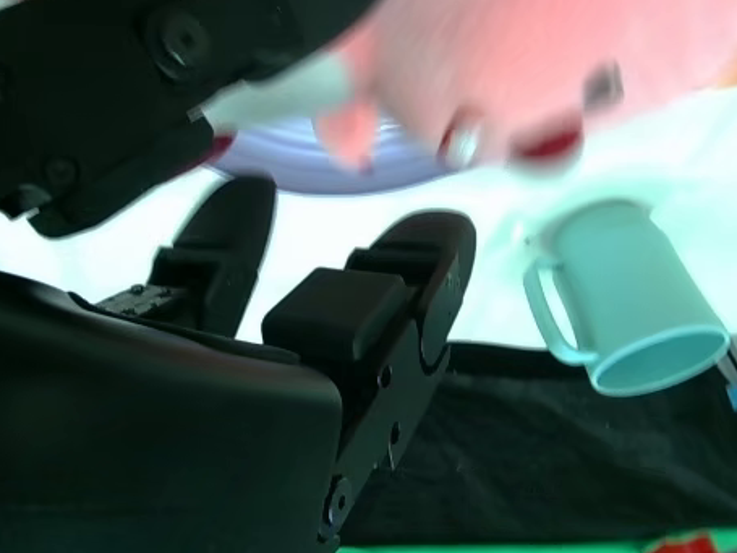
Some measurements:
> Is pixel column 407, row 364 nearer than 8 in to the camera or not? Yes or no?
Yes
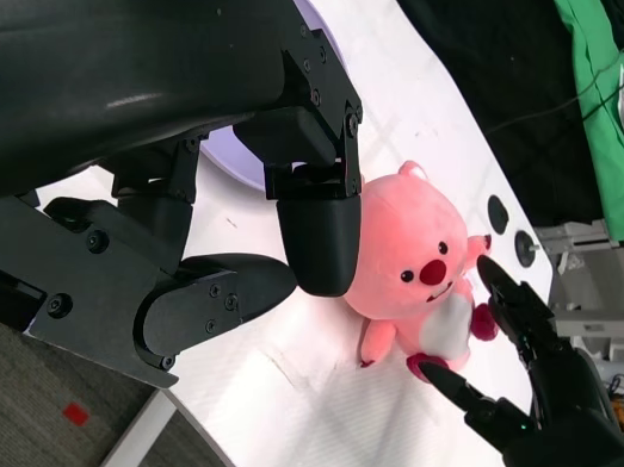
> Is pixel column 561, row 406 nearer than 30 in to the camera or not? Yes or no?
Yes
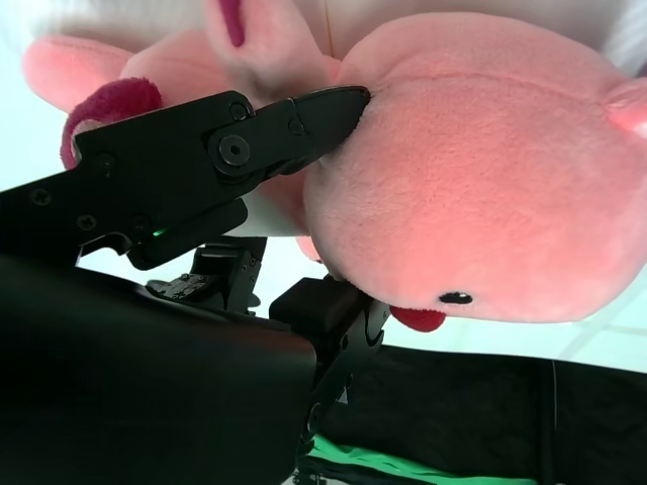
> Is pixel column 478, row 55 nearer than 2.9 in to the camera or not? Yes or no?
No
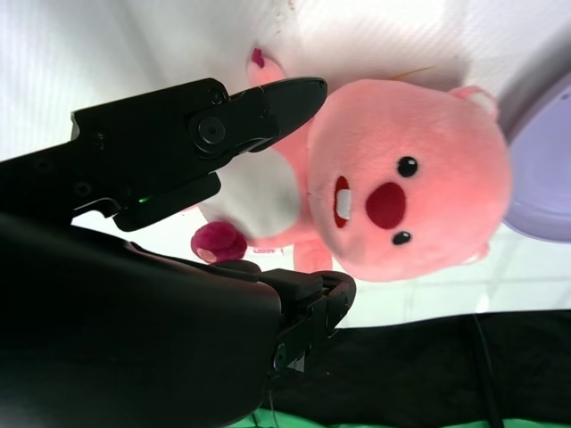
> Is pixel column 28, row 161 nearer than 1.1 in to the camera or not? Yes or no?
No
